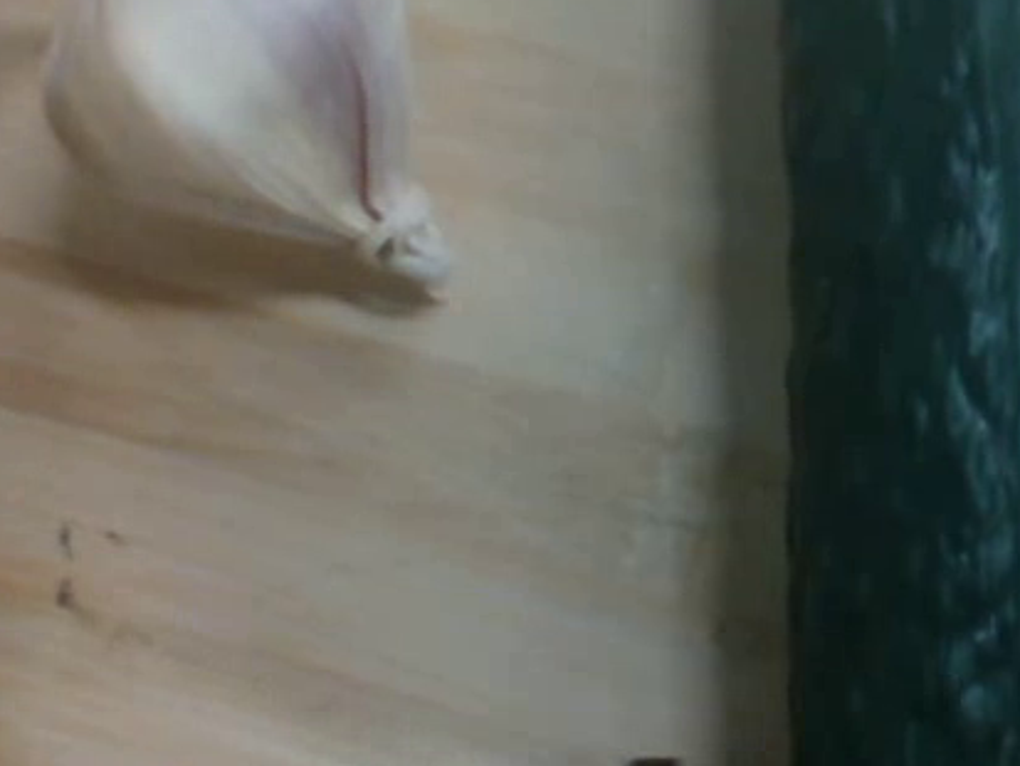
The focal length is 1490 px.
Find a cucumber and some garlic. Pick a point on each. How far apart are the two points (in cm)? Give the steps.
Cucumber: at (937, 72), depth ≈ 18.7 cm
Garlic: at (233, 90), depth ≈ 18.4 cm
Difference in the image plane ≈ 8.7 cm
Depth difference = 18.7 - 18.4 = 0.3 cm
Straight-line distance = sqrt(difference in the image plane^2 + depth difference^2) = sqrt(8.7^2 + 0.3^2) = 8.7 cm
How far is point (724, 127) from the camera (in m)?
0.218
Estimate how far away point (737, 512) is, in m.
0.216
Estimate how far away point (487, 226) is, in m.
0.219
